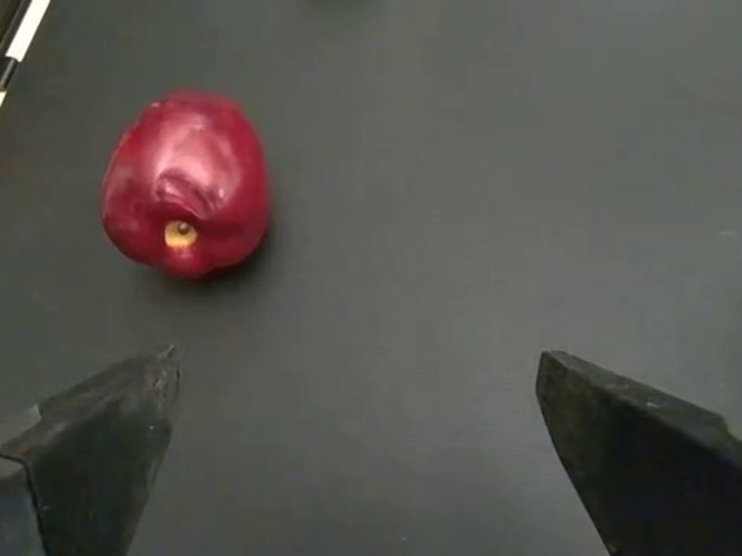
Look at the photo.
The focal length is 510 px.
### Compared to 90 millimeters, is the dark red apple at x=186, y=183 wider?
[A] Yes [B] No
B

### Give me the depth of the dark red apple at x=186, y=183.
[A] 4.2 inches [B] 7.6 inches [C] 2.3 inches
B

